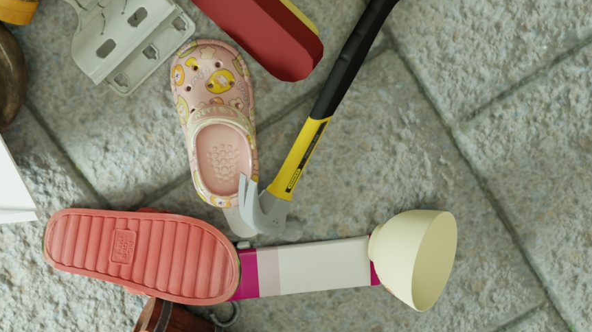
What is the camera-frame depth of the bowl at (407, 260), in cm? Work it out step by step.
Opposite edges: (419, 209), (419, 311)
Real span across the view ≈ 12.1 cm
Apparent span = 311 - 209 = 102 px
Focal length ≈ 630 px
Depth = focal length · real span / apparent span = 630 · 12.1 / 102 = 74.7 cm
